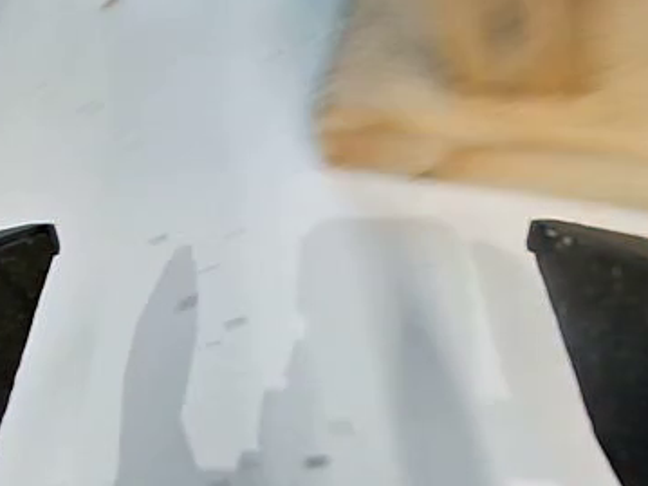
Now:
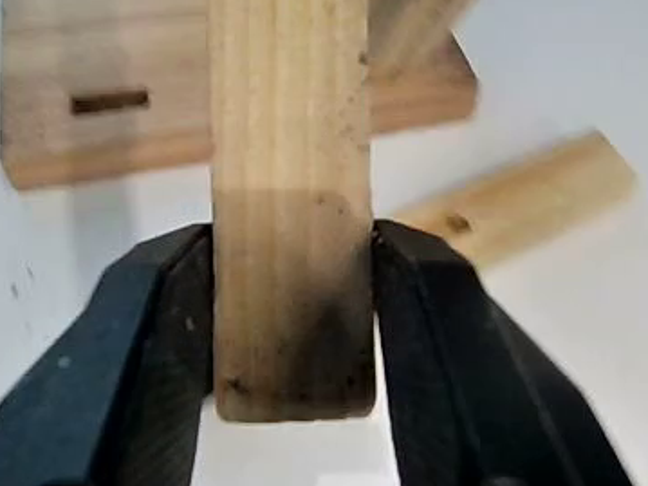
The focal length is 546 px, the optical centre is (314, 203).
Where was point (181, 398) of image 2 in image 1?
on the gripper
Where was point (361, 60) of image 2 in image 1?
moved
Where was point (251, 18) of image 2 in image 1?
moved
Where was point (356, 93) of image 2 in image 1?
moved
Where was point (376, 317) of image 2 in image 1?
on the gripper
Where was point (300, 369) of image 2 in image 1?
moved
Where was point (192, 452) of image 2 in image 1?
on the gripper
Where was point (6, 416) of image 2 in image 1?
on the gripper
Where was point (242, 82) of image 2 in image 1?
moved
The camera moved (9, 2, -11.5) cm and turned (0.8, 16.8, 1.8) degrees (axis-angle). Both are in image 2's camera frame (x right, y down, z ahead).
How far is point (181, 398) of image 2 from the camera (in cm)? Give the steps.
Match in image 1: it moves with the camera, so can't triangulate
Depth ≈ 7.5 cm
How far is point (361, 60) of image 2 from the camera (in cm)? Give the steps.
Match in image 1: it moved, so can't triangulate
Depth ≈ 10.1 cm
